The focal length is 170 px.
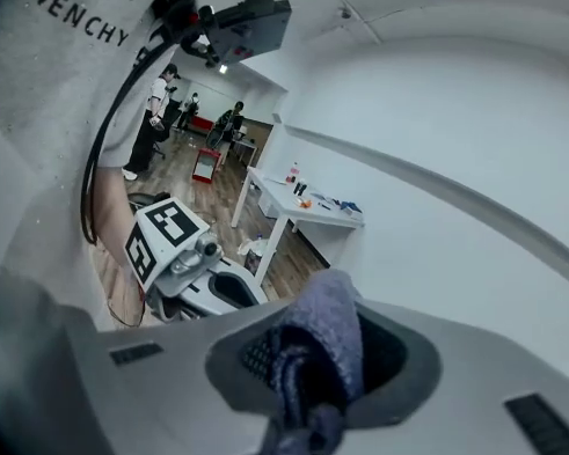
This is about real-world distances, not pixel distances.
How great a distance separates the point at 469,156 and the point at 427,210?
563mm

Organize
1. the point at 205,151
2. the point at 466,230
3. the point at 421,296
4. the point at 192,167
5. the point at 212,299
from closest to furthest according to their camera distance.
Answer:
the point at 212,299, the point at 466,230, the point at 421,296, the point at 205,151, the point at 192,167

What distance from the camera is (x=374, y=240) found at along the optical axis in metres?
1.572

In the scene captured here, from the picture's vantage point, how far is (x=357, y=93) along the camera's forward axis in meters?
1.705

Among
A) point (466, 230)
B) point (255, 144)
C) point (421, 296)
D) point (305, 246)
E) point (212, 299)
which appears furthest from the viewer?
point (255, 144)

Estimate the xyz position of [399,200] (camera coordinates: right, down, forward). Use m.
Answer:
(1.050, -0.236, 1.368)

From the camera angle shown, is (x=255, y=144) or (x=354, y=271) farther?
(x=255, y=144)

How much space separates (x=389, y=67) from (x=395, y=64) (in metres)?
0.083

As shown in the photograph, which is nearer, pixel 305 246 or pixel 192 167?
pixel 305 246

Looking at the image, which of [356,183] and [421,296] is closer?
[421,296]

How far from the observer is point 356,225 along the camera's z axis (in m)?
1.634

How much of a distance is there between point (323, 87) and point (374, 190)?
2073mm

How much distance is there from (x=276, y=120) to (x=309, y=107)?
107.5cm

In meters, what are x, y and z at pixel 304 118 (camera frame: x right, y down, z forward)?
(0.271, -1.848, 2.630)

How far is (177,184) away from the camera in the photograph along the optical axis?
2.477m

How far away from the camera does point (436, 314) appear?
3.344 ft

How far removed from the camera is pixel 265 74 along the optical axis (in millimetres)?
2664

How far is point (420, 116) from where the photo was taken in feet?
3.552

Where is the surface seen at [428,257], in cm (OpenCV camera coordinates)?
(115.9, 28.0, 112.6)

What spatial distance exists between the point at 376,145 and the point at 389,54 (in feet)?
4.398

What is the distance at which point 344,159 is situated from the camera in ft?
6.441

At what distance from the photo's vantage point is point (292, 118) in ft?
9.691

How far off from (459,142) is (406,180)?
1.890 feet
